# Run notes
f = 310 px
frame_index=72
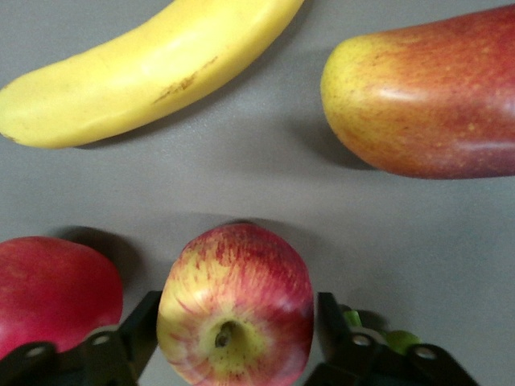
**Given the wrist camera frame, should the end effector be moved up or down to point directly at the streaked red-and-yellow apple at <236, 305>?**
Up.

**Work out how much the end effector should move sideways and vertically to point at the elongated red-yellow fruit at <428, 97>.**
Right 68 mm, then up 101 mm.

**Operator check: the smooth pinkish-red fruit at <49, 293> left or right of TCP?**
Left.

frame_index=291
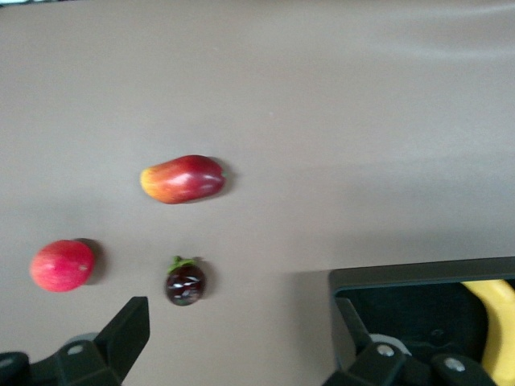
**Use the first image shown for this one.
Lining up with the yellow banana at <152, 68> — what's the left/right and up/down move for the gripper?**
Left 34 mm, then up 117 mm.

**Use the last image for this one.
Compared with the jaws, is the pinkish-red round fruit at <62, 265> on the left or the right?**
Left.

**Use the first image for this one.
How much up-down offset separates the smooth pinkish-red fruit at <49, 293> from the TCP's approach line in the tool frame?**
Up 23 mm.

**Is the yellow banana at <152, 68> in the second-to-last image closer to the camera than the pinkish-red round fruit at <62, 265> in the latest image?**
Yes.

